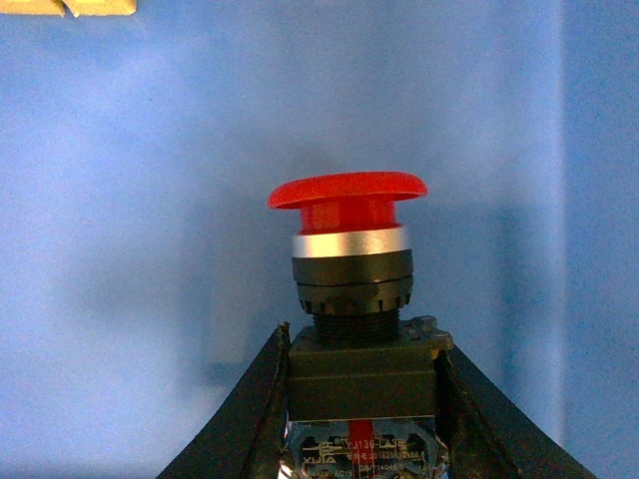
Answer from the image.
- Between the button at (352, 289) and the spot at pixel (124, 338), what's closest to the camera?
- The button at (352, 289).
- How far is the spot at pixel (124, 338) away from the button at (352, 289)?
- ~8.3cm.
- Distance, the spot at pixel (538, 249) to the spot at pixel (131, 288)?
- ~12.9cm.
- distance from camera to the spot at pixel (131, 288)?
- ~12.7cm.
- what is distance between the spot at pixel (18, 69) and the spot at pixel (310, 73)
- ~9.4cm.
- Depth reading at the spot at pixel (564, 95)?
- ~12.3cm.
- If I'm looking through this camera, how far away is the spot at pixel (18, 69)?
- ~12.7cm.
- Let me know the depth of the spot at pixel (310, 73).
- ~13.0cm.
